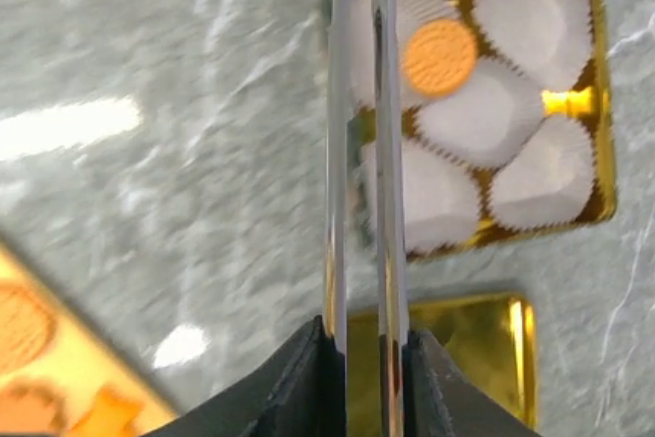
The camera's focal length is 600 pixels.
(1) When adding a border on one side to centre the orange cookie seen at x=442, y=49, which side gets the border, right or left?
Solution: right
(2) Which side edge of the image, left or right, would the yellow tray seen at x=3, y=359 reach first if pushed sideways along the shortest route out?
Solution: left
